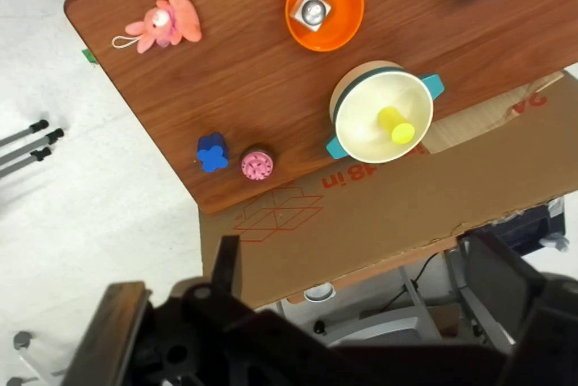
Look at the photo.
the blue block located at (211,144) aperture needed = 4.1 cm
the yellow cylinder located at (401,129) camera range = 52.7 cm
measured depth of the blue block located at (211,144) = 55.5 cm
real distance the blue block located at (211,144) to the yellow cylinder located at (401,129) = 24.7 cm
